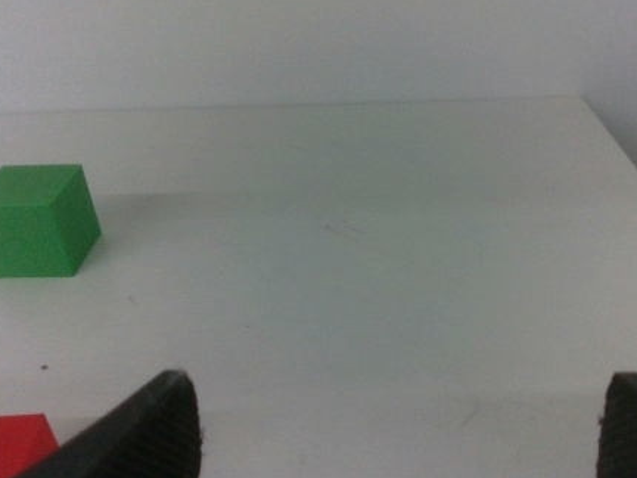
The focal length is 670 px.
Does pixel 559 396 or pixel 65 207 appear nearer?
pixel 559 396

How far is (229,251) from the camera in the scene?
0.425 meters

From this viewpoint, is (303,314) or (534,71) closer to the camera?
(303,314)

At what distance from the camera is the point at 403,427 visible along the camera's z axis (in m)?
0.304

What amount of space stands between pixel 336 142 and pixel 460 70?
15.7 cm

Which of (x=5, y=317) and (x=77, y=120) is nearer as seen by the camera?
(x=5, y=317)

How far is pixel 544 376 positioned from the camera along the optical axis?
1.067ft

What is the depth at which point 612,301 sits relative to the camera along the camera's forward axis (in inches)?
14.55

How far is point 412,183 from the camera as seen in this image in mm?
488

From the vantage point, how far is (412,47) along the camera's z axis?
0.604 meters

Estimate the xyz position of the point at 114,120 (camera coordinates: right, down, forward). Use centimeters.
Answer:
(-17.4, -10.2, 58.8)

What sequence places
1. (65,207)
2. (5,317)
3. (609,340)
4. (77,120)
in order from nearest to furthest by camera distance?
(609,340) < (5,317) < (65,207) < (77,120)

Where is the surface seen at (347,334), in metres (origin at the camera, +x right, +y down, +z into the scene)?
(0.015, 0.051, 0.357)

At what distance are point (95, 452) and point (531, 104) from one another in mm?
580

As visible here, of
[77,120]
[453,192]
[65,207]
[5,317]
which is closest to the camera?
[5,317]

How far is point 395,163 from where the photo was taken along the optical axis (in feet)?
1.688

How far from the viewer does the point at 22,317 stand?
0.382 meters

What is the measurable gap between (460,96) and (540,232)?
0.236 metres

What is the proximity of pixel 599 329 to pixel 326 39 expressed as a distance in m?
0.370

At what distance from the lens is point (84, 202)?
435mm

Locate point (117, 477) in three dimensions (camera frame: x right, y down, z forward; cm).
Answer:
(-2.5, 3.0, 8.5)

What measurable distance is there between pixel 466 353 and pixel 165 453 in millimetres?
261

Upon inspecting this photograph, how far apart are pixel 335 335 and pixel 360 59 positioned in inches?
13.24
